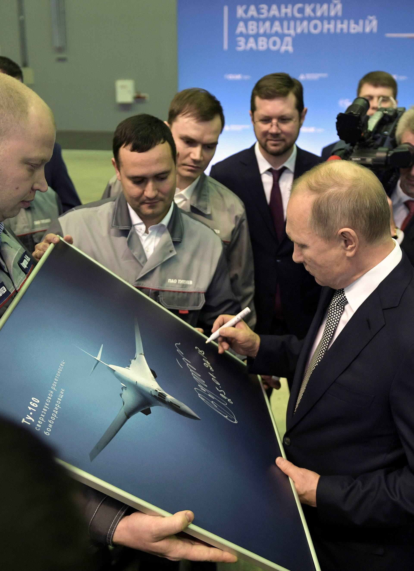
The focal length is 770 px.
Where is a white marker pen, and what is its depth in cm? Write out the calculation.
Location: (229, 324)
Edges: (205, 342), (249, 309)
Span in the image = sqrt((249 - 205)^2 + (342 - 309)^2) = 55 px
Real span ≈ 12.0 cm
Depth = focal length * real span / span in the image = 770 * 12.0 / 55 = 168.0 cm
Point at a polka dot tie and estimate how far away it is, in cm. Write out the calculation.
Location: (325, 337)
Edges: (294, 411), (342, 288)
Span in the image = sqrt((342 - 294)^2 + (411 - 288)^2) = 132 px
Real span ≈ 27.0 cm
Depth = focal length * real span / span in the image = 770 * 27.0 / 132 = 157.5 cm
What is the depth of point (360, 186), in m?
1.474
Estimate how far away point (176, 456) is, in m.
1.337
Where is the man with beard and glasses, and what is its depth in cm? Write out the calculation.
Location: (269, 203)
Edges: (267, 75), (281, 333)
Span in the image = sqrt((281 - 267)^2 + (333 - 75)^2) = 258 px
Real span ≈ 76.2 cm
Depth = focal length * real span / span in the image = 770 * 76.2 / 258 = 227.4 cm
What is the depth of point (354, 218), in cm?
146.7
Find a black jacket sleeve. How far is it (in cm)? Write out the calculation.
Location: (103, 514)
Edges: (97, 490), (109, 545)
Span in the image = sqrt((109 - 97)^2 + (545 - 490)^2) = 56 px
Real span ≈ 10.0 cm
Depth = focal length * real span / span in the image = 770 * 10.0 / 56 = 137.5 cm
